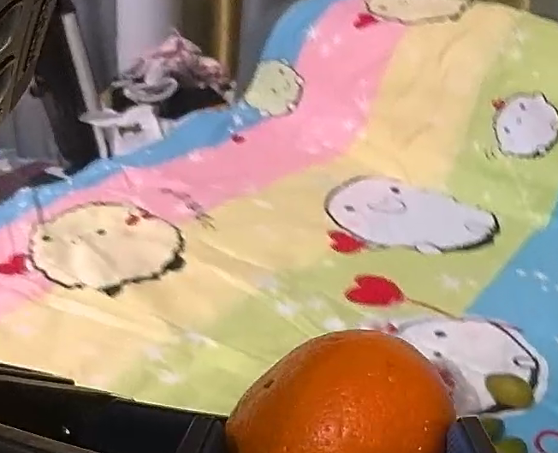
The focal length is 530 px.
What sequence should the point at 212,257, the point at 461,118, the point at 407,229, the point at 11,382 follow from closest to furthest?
1. the point at 11,382
2. the point at 212,257
3. the point at 407,229
4. the point at 461,118

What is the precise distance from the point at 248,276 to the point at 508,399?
20.7cm

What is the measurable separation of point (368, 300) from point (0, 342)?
0.867 ft

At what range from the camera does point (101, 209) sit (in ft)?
1.605

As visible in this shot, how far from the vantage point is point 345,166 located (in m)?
0.593

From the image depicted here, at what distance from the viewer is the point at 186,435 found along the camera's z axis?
13.7 cm

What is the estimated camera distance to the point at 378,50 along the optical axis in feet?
2.041

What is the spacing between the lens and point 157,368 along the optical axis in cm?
30.5

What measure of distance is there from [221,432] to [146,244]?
319mm

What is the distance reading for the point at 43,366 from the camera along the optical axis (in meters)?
0.307

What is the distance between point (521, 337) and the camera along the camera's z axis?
1.066ft

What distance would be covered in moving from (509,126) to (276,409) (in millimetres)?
507

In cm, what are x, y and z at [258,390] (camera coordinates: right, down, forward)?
(-0.5, 4.1, 12.9)

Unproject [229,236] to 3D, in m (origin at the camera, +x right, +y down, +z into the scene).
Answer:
(-0.042, 0.008, 0.451)

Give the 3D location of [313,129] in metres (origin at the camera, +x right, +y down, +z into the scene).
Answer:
(0.042, -0.123, 0.662)

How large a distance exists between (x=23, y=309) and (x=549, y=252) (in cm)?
44.3

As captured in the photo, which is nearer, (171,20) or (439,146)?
(439,146)

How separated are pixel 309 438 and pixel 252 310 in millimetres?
249

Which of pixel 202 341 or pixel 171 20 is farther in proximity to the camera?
pixel 171 20

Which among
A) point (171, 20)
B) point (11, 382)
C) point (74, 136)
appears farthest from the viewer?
point (74, 136)

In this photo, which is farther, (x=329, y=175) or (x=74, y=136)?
(x=74, y=136)

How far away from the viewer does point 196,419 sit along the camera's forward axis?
0.142 meters

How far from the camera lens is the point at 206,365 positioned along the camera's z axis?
307mm
